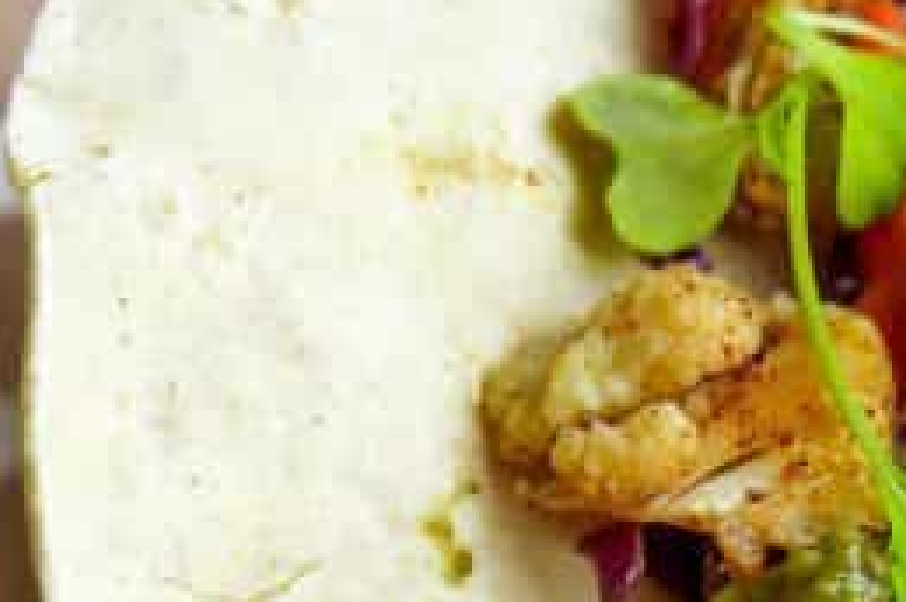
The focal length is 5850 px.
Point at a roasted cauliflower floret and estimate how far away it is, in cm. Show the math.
Location: (690, 414)
Endpoints: (480, 393), (886, 432)
Size in the image = √((886 − 480)² + (432 − 393)²) = 408 px
Physical size ≈ 2.8 cm
Distance from the camera = focal length × physical size ÷ size in the image = 5850 × 2.8 ÷ 408 = 40.1 cm
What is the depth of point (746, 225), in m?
0.427
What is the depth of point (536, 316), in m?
0.421
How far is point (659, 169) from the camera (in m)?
0.420
